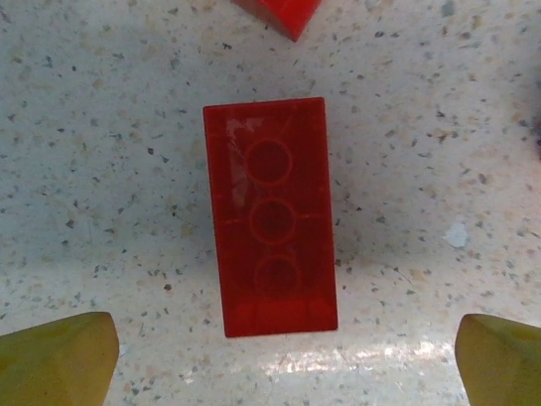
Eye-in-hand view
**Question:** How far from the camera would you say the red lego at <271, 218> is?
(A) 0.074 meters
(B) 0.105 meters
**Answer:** (B)

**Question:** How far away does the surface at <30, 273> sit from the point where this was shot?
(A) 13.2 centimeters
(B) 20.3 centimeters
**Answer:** (A)

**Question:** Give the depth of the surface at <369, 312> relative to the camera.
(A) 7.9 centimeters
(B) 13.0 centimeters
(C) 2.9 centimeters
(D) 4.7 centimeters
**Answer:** (B)

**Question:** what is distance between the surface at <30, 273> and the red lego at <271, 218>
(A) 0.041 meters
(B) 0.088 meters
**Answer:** (B)

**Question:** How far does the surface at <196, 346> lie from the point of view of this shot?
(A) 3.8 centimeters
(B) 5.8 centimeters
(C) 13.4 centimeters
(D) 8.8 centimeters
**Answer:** (C)

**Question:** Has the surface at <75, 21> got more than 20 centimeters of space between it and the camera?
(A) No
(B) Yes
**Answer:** (A)

